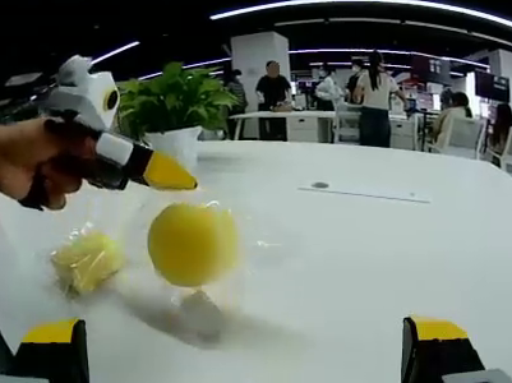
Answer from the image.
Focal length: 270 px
Assuming the potted plant and the round yellow silicone sample were identical in real size, which would cover more pixels, the round yellow silicone sample or the potted plant? -> The round yellow silicone sample.
If this photo were rotated 360 degrees, which side would the potted plant be on, left or right? -> Left.
If a sensor reports each object's distance from the lens in meters, which reading would be lower, the round yellow silicone sample or the potted plant? -> The round yellow silicone sample.
Plotting raw top-origin pixel (x, y) centers on a standard y-up chart, which point sits nearer the chart's bottom, the round yellow silicone sample or the potted plant? -> The potted plant.
Compared with the round yellow silicone sample, does the potted plant have more room between it and the photo's top edge? -> No.
